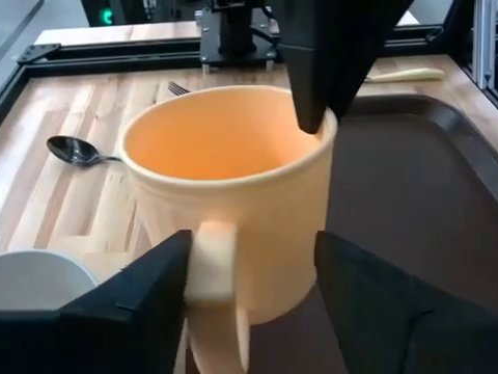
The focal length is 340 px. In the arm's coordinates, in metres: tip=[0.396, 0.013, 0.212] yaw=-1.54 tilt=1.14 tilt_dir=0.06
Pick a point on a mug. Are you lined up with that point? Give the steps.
Mug: at (237, 197)
Going straight down, the gripper lands at: (259, 264)
Offset right in the image: about -0.007 m
Offset up in the image: about 0.009 m
Image right, in the arm's axes = (cos(yaw), sin(yaw)) = (cos(-1.54), sin(-1.54)) = (0.031, -1.000)
Image up, in the arm's axes = (-sin(yaw), cos(yaw)) = (1.000, 0.031)
Move = offset right * image right + offset up * image up = -0.007 * (0.031, -1.000) + 0.009 * (1.000, 0.031) = (0.009, 0.007) m
Target = tip + move = (0.396, 0.013) + (0.009, 0.007) = (0.405, 0.020) m
Distance to move = sqrt(0.009^2 + 0.007^2) = 0.011 m
Lined up (within 0.02 m)? 0.011 < 0.02, so yes
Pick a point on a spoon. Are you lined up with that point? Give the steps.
Spoon: at (79, 152)
Going straight down, the gripper lands at: (259, 264)
Offset right in the image: about -0.217 m
Offset up in the image: about 0.278 m
Image right, in the arm's axes = (cos(yaw), sin(yaw)) = (cos(-1.54), sin(-1.54)) = (0.031, -1.000)
Image up, in the arm's axes = (-sin(yaw), cos(yaw)) = (1.000, 0.031)
Move = offset right * image right + offset up * image up = -0.217 * (0.031, -1.000) + 0.278 * (1.000, 0.031) = (0.271, 0.226) m
Target = tip + move = (0.396, 0.013) + (0.271, 0.226) = (0.667, 0.239) m
Distance to move = sqrt(0.271^2 + 0.226^2) = 0.353 m
Lined up (within 0.02 m)? 0.353 >= 0.02, so no
